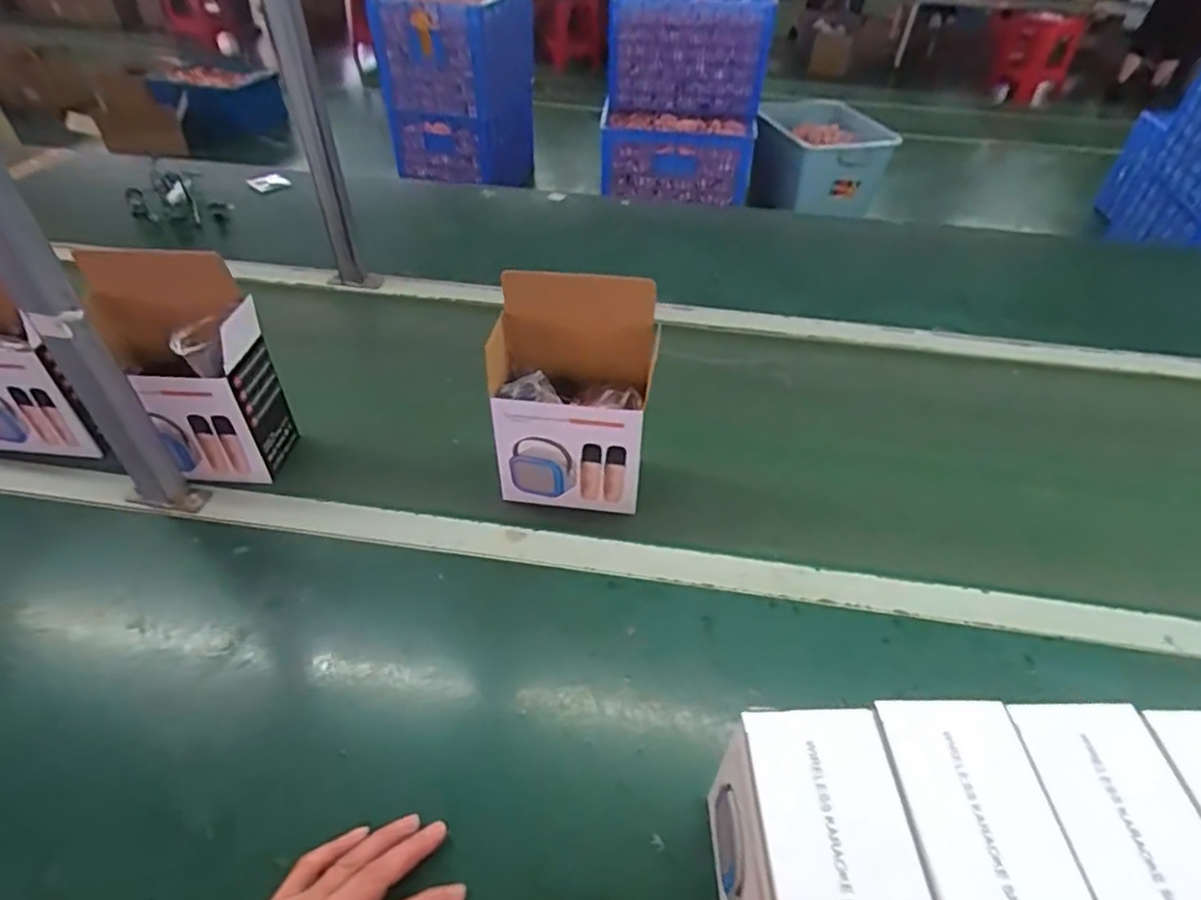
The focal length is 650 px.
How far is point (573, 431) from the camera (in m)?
0.593
